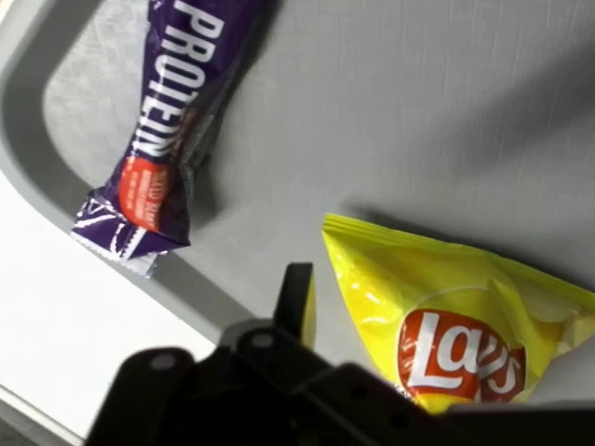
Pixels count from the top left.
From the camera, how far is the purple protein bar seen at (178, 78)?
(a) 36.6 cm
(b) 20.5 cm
(b)

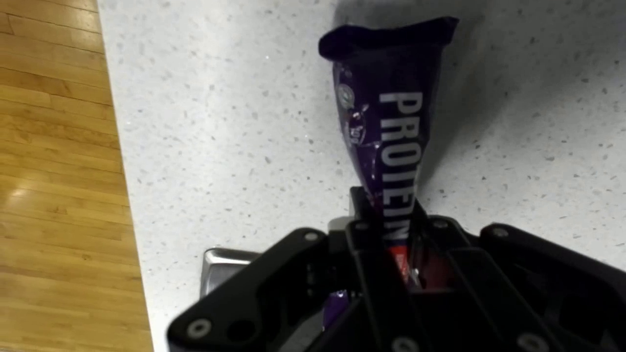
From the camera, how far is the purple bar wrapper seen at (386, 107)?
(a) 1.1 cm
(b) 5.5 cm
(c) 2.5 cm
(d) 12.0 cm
(d)

